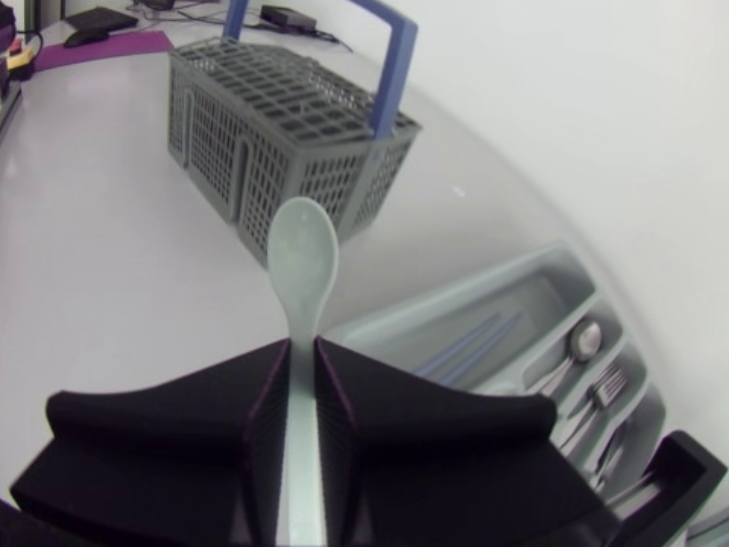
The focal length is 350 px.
Given the surface at (85,50) and the surface at (391,84), return the one closer to the camera. Tell me briefly.
Answer: The surface at (391,84) is nearer.
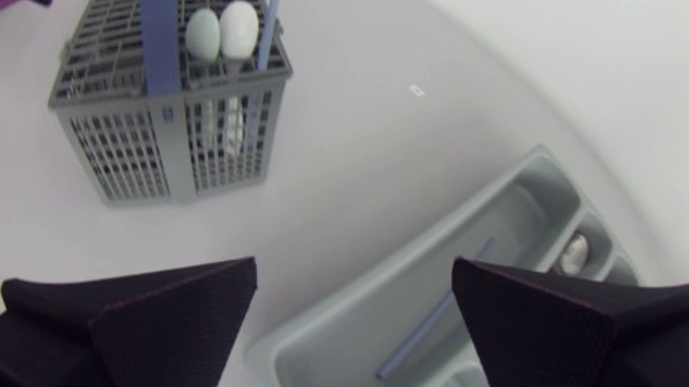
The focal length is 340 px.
Given the surface at (571,99) and the surface at (232,12), return the one closer to the camera. Tell me briefly.
Answer: The surface at (232,12) is nearer.
